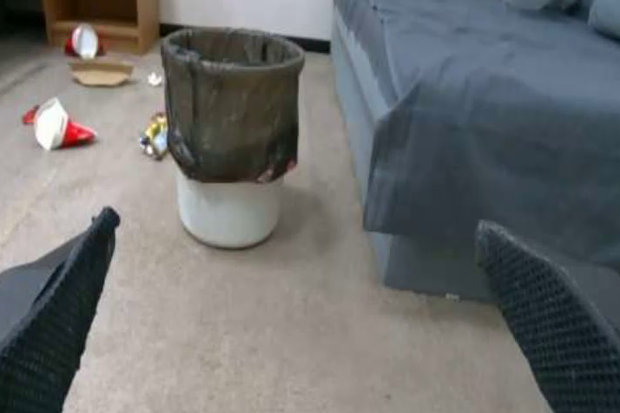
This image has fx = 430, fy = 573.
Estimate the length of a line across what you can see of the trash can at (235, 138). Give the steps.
Real span ≈ 22.9 cm
Opposite edges: (168, 138), (297, 138)
Span in pixels = 297 − 168 = 129 px
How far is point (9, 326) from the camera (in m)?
0.08
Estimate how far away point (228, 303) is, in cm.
68.9
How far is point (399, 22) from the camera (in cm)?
82.9
